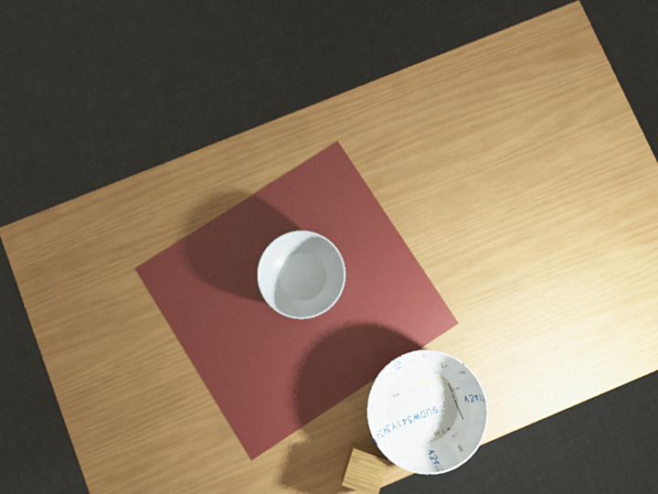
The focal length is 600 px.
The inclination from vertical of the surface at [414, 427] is 90°.
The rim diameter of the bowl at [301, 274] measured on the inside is 13.3 cm.
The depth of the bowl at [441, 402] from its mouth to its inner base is 6.1 cm.
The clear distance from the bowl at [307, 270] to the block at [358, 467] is 20.6 cm.
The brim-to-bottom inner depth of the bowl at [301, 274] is 5.0 cm.
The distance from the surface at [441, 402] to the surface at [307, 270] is 30.2 cm.
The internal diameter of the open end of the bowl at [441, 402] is 17.7 cm.
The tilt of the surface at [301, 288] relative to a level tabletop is 0°.
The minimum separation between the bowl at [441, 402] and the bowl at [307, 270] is 12.3 cm.
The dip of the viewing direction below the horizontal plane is 83°.
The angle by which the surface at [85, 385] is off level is 0°.
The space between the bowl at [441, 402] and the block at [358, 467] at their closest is 0.5 cm.
